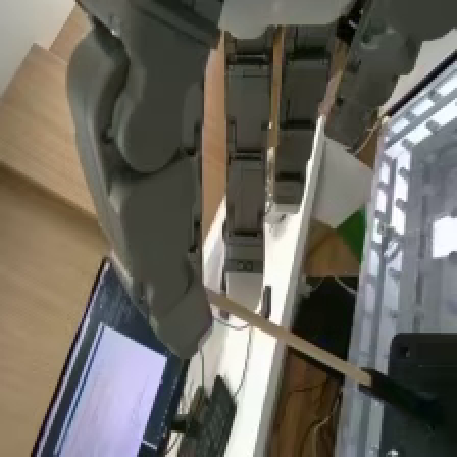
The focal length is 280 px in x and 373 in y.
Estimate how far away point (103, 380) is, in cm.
78.0
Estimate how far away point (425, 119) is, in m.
0.252
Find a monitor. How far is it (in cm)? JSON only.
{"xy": [119, 388], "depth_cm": 78.0}
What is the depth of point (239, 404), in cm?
58.8
